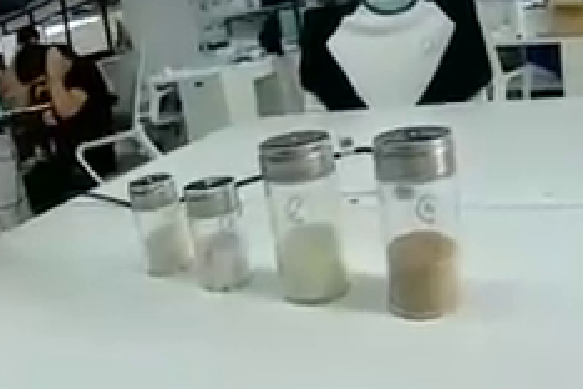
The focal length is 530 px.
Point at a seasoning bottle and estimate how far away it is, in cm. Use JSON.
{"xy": [292, 158], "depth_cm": 36.1}
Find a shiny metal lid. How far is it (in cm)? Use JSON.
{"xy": [409, 155], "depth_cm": 31.0}
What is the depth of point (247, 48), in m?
5.63
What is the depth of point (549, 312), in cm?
29.9
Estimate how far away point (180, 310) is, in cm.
41.6
